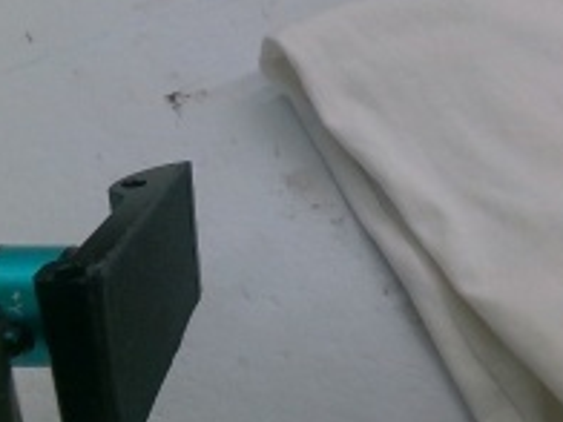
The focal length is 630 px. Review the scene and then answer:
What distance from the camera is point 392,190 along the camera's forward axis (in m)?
0.185

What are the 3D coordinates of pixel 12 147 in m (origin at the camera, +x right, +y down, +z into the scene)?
(-0.078, -0.019, 0.191)

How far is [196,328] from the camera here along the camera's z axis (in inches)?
6.28

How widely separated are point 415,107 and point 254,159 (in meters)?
0.058

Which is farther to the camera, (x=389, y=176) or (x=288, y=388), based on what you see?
(x=389, y=176)

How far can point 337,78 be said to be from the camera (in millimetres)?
211

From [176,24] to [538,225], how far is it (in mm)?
141

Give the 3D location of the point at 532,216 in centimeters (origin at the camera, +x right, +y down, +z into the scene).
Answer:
(7.6, 0.2, 18.2)

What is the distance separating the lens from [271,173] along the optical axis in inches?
7.42

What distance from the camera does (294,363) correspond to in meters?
0.155

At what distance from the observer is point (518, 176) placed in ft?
0.624

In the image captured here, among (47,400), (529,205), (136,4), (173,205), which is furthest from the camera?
(136,4)

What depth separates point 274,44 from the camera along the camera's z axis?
0.667 feet

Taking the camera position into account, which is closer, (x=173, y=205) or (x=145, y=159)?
(x=173, y=205)

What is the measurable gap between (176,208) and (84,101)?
0.118 m

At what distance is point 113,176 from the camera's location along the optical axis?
0.612ft

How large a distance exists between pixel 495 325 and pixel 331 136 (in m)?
0.077

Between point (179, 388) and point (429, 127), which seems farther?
point (429, 127)

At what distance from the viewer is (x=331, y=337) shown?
159mm

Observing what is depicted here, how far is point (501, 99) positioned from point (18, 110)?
6.20 inches

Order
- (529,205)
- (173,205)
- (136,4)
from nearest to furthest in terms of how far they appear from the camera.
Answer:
1. (173,205)
2. (529,205)
3. (136,4)

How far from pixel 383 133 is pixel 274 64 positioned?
43 millimetres

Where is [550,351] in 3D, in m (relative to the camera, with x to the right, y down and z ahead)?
(0.070, 0.037, 0.157)
